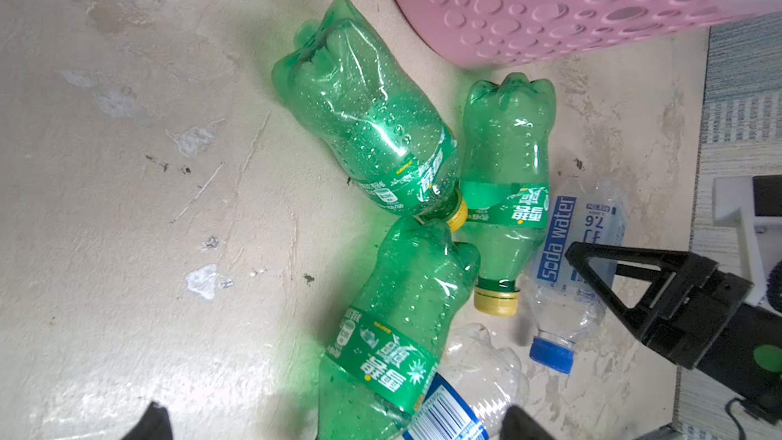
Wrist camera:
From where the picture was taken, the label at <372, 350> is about 198 millimetres away.
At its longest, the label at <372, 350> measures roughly 56 millimetres.
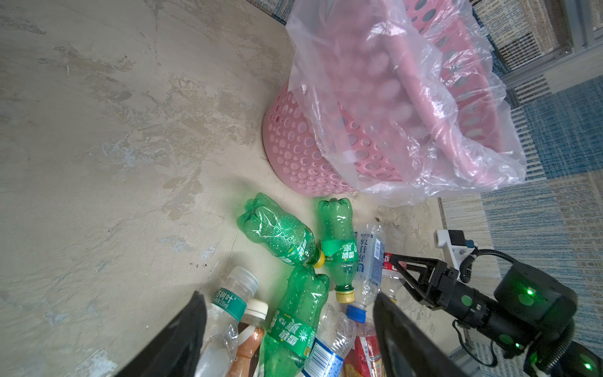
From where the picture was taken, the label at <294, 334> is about 266 millimetres away.
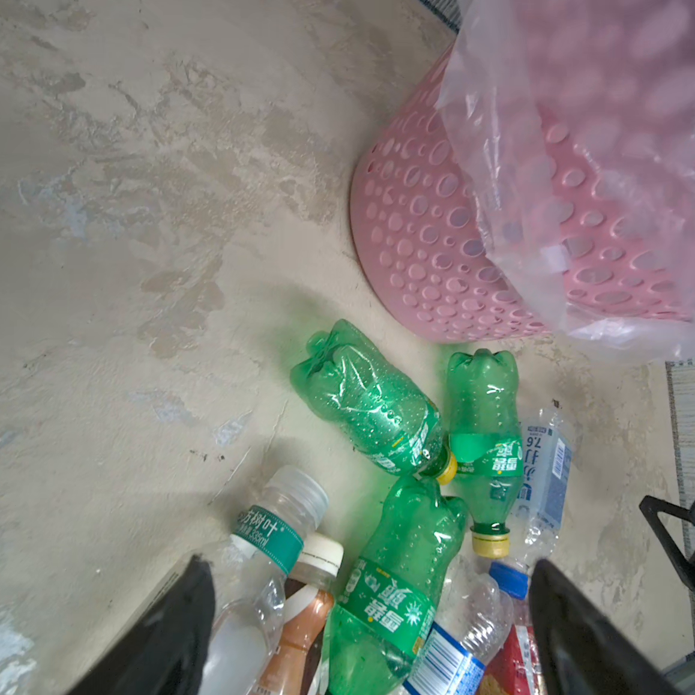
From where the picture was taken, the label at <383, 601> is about 252 millimetres away.
